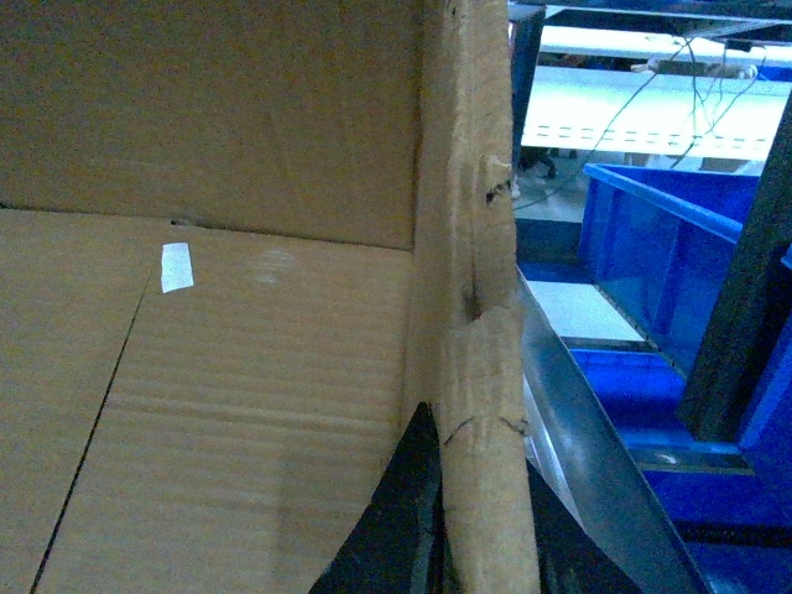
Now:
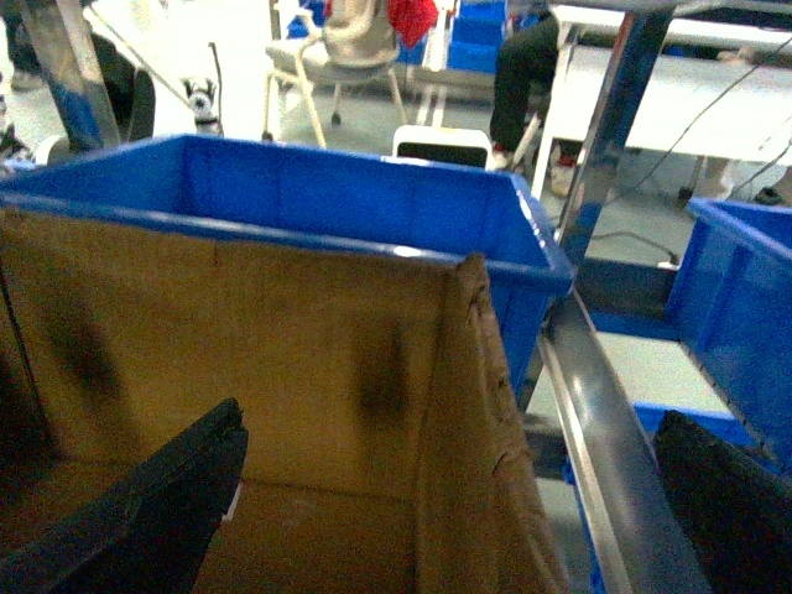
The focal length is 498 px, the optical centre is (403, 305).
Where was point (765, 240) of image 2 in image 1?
[627, 180]
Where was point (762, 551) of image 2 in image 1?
on the gripper
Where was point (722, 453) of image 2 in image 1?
on the gripper
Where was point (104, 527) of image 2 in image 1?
on the gripper
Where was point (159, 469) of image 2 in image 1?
on the gripper
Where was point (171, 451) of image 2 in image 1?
on the gripper
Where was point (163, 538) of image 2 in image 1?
on the gripper
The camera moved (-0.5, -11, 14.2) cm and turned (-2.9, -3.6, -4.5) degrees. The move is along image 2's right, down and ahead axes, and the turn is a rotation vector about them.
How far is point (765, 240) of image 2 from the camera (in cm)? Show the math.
Match in image 1: (627, 180)
Lens distortion: small
With the camera's turn undone = (627, 180) rotated by (2.9, 3.6, 4.5) degrees = (680, 169)
Shift in x = 680 - 765 = -85 px
Pixels from centre = 680 - 403 = 277 px
Depth = (focal length * move right - pixels from centre * move ahead) / shift = (498 * (-0.5) - 277 * 14.2) / (-85) = (-249 - 3933.4) / (-85) = -4182.4 / (-85) = 49.2 cm
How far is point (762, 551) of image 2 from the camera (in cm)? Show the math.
Match in image 1: it moves with the camera, so can't triangulate
Depth by eye ~ 7.3 cm
